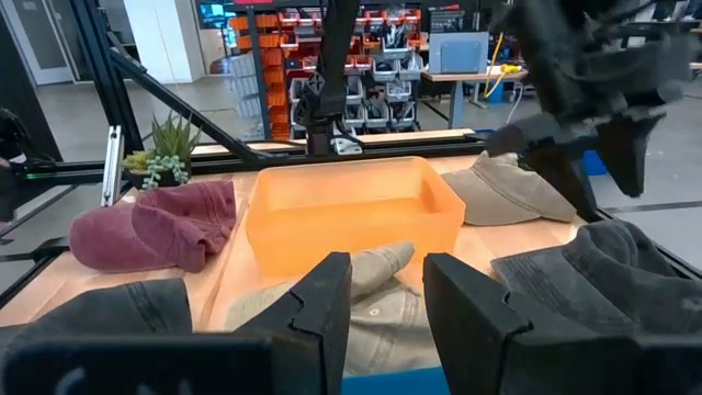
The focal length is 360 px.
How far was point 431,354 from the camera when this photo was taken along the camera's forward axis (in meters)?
0.282

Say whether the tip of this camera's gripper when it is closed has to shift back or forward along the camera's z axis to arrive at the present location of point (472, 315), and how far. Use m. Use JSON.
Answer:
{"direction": "back", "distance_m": 0.037}

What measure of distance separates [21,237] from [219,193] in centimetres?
252.9

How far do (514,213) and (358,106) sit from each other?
2.000 metres

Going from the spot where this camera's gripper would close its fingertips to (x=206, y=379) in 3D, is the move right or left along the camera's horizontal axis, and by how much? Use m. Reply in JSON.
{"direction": "left", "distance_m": 0.026}

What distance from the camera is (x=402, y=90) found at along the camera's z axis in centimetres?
225.9

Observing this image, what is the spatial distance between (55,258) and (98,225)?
9.3cm

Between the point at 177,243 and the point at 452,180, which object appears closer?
the point at 177,243

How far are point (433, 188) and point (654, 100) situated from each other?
0.263 meters

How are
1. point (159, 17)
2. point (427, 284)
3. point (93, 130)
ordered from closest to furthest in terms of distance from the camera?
point (427, 284) → point (93, 130) → point (159, 17)

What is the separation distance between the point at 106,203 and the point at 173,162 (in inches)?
5.60

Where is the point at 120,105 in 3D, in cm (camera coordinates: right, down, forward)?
(-41.2, -16.7, 62.4)

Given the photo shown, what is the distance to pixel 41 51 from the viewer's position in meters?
4.333

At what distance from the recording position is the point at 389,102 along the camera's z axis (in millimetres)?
2321

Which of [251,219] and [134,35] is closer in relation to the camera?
[251,219]

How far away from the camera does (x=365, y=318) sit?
0.941 ft

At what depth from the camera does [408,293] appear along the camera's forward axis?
1.094ft

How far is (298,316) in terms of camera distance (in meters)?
0.064

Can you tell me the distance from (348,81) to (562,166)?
2175mm

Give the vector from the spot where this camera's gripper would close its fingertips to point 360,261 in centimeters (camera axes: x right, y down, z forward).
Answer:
(-0.3, 4.2, 24.2)

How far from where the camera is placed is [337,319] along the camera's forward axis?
0.074 metres

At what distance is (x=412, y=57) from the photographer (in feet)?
7.207

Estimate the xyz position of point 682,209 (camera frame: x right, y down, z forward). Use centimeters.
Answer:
(201.0, 5.2, 214.7)

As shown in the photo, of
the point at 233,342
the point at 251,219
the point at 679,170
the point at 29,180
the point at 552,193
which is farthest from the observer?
the point at 679,170

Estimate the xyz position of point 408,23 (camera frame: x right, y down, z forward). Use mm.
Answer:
(329, -1044, 2093)

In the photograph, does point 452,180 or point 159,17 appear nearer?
point 452,180

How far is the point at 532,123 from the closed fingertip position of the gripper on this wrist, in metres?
0.239
